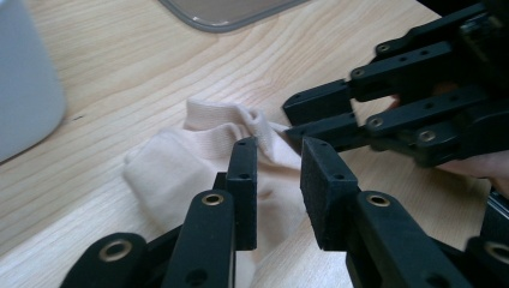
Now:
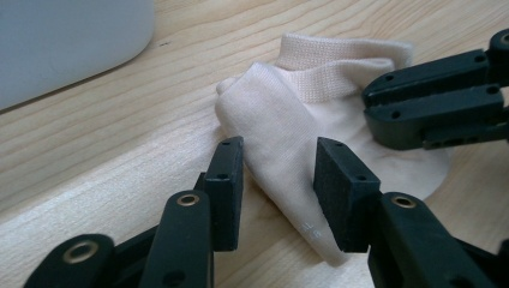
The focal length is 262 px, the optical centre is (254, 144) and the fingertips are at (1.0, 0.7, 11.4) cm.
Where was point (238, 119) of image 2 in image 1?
[144, 185]
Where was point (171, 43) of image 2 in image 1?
[85, 116]
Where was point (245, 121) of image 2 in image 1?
[149, 187]
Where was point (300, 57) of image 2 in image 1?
[202, 118]
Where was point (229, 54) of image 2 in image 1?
[142, 119]
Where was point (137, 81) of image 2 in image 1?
[52, 158]
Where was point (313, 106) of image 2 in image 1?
[213, 161]
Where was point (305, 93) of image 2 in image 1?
[206, 150]
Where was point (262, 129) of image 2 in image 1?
[166, 191]
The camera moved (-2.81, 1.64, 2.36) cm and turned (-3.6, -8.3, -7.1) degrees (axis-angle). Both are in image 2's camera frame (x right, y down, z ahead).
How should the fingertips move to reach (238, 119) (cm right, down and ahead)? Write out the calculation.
Match in image 1: (144, 185)
Lens distortion: small
Without the rotation = (144, 185) rotated by (3.6, 8.3, 7.1) degrees = (184, 156)
Shift in x = 184 − 238 = -54 px
Pixels from centre = 184 − 254 = -70 px
Depth = (focal length × move right − pixels from centre × move ahead) / shift = (262 × (-2.81) − (-70) × 2.36) / (-54) = (-736.22 − (-165.2)) / (-54) = -571.02 / (-54) = 10.6 cm
Right of the camera = (x − centre x) × depth / focal length = (238 − 254) × 10.6 / 262 = -0.6 cm
Down from the camera = (y − centre y) × depth / focal length = (119 − 144) × 10.6 / 262 = -1.0 cm
Offset = (right, down, depth) − fingertips = (-0.6, -1.0, 10.6) − (1.0, 0.7, 11.4) = (-1.6, -1.7, -0.8) cm
Between the fingers? no
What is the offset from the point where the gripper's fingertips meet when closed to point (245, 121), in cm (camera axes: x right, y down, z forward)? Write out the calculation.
Match in image 1: (149, 187)
Lens distortion: small
Without the rotation = (149, 187) rotated by (3.6, 8.3, 7.1) degrees = (188, 158)
Shift in x = 188 − 245 = -57 px
Pixels from centre = 188 − 254 = -66 px
Depth = (focal length × move right − pixels from centre × move ahead) / shift = (262 × (-2.81) − (-66) × 2.36) / (-57) = (-736.22 − (-155.76)) / (-57) = -580.46 / (-57) = 10.2 cm
Right of the camera = (x − centre x) × depth / focal length = (245 − 254) × 10.2 / 262 = -0.4 cm
Down from the camera = (y − centre y) × depth / focal length = (121 − 144) × 10.2 / 262 = -0.9 cm
Offset = (right, down, depth) − fingertips = (-0.4, -0.9, 10.2) − (1.0, 0.7, 11.4) = (-1.4, -1.6, -1.2) cm
Between the fingers? no
